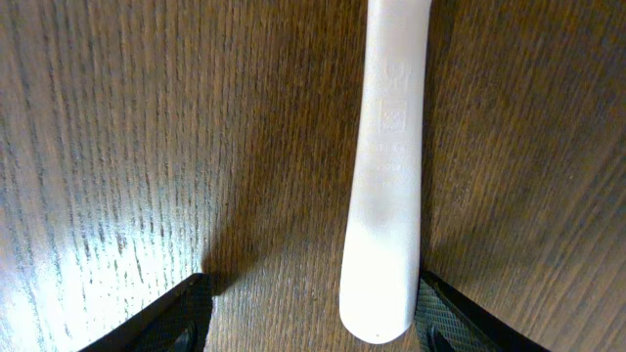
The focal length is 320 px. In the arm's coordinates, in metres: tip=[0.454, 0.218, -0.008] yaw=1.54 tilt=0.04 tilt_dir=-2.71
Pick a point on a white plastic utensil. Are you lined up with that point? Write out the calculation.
White plastic utensil: pixel (381, 249)
Going straight down, the gripper lands at: (310, 284)
Gap right in the picture ≈ 0.018 m
Gap up in the picture ≈ 0.017 m
Picture right, in the arm's axes = (cos(yaw), sin(yaw)) = (cos(1.54), sin(1.54)) = (0.031, 1.000)
Picture up, in the arm's axes = (-sin(yaw), cos(yaw)) = (-1.000, 0.031)
Move = gap right * picture right + gap up * picture up = 0.018 * (0.031, 1.000) + 0.017 * (-1.000, 0.031) = (-0.016, 0.019) m
Goal = tip + move = (0.454, 0.218) + (-0.016, 0.019) = (0.438, 0.237) m
Distance to move = sqrt((-0.016)^2 + 0.019^2) = 0.025 m
Lined up (within 0.02 m)? 0.025 >= 0.02, so no
